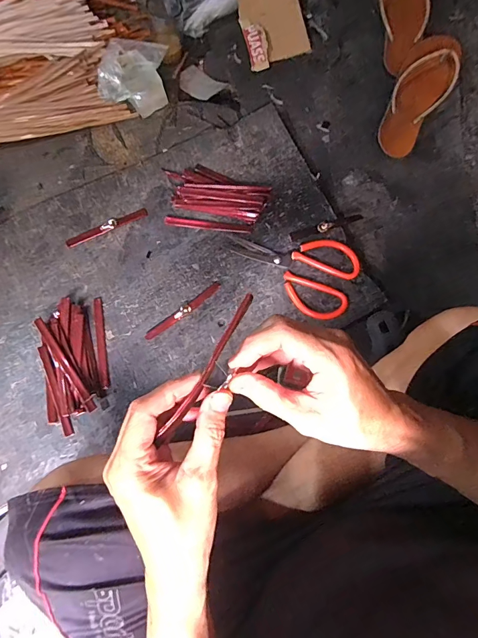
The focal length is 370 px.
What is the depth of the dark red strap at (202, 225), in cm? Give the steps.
Opposite edges: (164, 220), (251, 230)
Physical span ≈ 15.1 cm
Apparent span = √((251 − 164)² + (230 − 220)²) = 88 px
Depth = focal length × physical span ÷ apparent span = 370 × 15.1 ÷ 88 = 63.5 cm
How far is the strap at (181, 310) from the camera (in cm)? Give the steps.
Opposite edges: (145, 339), (220, 284)
Physical span ≈ 15.2 cm
Apparent span = √((220 − 145)² + (339 − 284)²) = 93 px
Depth = focal length × physical span ÷ apparent span = 370 × 15.2 ÷ 93 = 60.5 cm
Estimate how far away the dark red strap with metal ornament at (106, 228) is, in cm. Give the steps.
Opposite edges: (65, 244), (146, 210)
Physical span ≈ 15.1 cm
Apparent span = √((146 − 65)² + (244 − 210)²) = 88 px
Depth = focal length × physical span ÷ apparent span = 370 × 15.1 ÷ 88 = 63.5 cm
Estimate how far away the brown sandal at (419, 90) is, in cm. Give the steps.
Opposite edges: (451, 37), (384, 153)
Physical span ≈ 24.1 cm
Apparent span = √((451 − 384)² + (153 − 37)²) = 134 px
Depth = focal length × physical span ÷ apparent span = 370 × 24.1 ÷ 134 = 66.5 cm
